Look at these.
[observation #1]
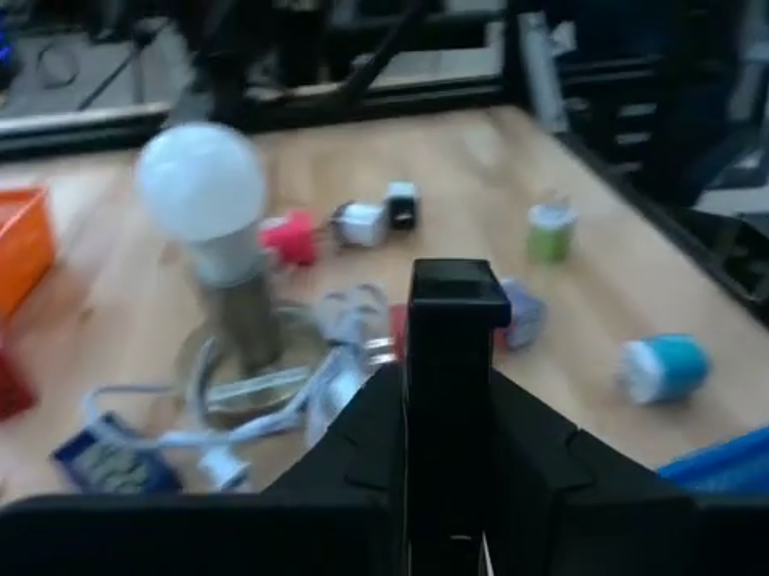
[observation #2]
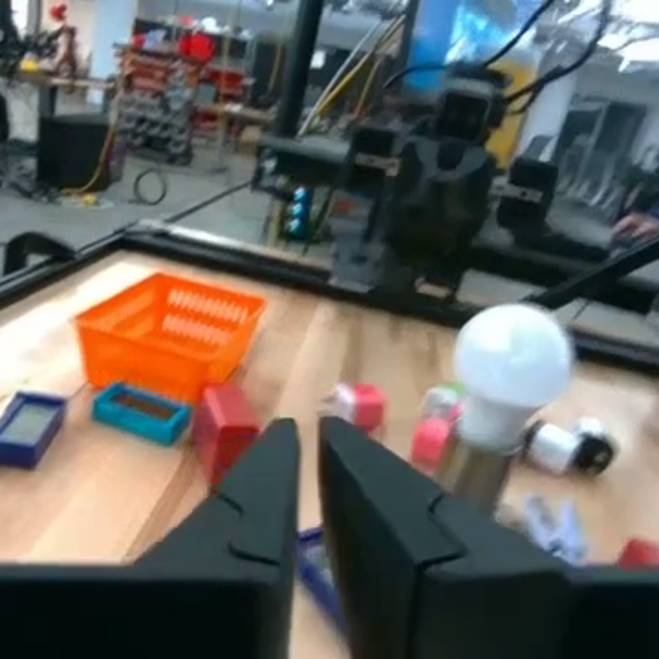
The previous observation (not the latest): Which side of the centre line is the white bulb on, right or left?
Left.
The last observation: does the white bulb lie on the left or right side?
Right.
